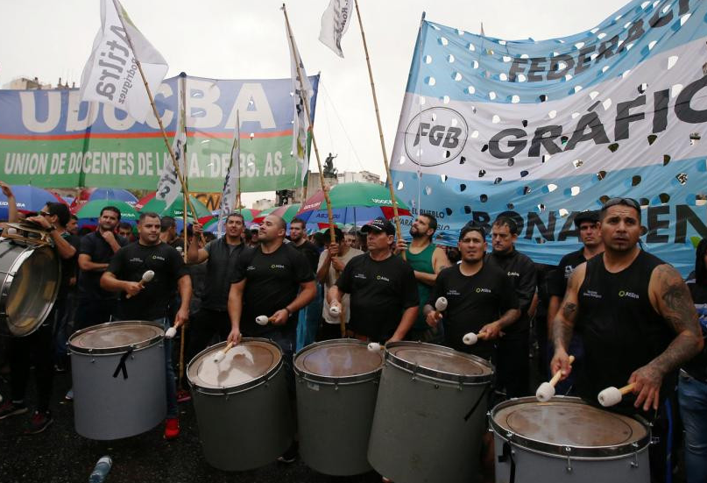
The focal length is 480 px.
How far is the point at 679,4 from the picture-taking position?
433 centimetres

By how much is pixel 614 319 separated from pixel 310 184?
5695 centimetres

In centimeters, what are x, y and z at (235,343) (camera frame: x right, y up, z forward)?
(-100, -85, 408)

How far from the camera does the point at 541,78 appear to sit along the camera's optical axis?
5431 mm

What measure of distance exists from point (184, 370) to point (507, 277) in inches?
153

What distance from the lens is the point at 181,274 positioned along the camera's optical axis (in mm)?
4877

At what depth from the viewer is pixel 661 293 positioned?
253 centimetres

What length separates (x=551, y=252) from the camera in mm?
5078

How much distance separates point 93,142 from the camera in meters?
12.6

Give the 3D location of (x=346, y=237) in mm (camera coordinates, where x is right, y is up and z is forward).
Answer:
(-114, 77, 7709)

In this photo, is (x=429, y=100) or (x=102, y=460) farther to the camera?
(x=429, y=100)

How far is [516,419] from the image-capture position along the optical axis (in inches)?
100

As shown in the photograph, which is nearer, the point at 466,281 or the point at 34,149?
the point at 466,281

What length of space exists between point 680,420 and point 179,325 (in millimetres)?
4397

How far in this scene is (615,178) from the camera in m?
4.63

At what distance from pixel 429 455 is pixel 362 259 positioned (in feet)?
6.09

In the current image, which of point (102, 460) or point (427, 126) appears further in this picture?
point (427, 126)

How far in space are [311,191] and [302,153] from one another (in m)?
51.7

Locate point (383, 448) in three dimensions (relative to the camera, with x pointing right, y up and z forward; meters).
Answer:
(0.19, -1.30, 3.12)

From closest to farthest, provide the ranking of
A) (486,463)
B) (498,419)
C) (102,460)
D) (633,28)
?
(498,419) < (486,463) < (102,460) < (633,28)

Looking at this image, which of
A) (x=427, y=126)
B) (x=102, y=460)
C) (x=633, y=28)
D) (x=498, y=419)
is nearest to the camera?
(x=498, y=419)

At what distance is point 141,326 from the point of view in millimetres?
4389

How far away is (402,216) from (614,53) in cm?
486
